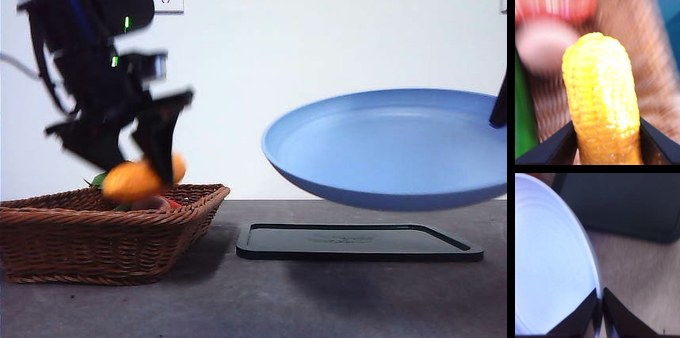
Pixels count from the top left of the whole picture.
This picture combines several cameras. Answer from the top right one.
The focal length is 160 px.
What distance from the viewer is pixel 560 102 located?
0.18m

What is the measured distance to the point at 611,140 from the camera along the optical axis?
0.270 ft

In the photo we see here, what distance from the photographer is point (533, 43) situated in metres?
0.15

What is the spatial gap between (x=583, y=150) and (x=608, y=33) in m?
0.14

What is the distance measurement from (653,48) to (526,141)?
0.480ft

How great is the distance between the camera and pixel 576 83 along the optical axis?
0.09 m

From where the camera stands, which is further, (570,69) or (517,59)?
(517,59)

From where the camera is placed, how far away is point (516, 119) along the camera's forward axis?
0.15m

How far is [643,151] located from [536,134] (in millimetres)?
114

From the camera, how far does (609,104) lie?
0.08 meters

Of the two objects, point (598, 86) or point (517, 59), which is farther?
point (517, 59)

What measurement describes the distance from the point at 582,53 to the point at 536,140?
0.12 metres

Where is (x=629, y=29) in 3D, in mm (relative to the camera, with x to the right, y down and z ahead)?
(32, -54, 157)

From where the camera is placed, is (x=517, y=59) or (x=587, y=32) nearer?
(x=517, y=59)

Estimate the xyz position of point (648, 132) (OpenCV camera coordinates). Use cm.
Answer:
(3.0, 3.0, 9.1)

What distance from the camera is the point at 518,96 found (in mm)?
157

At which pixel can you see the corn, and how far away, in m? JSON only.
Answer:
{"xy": [602, 107], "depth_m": 0.082}

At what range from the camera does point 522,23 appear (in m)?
0.15
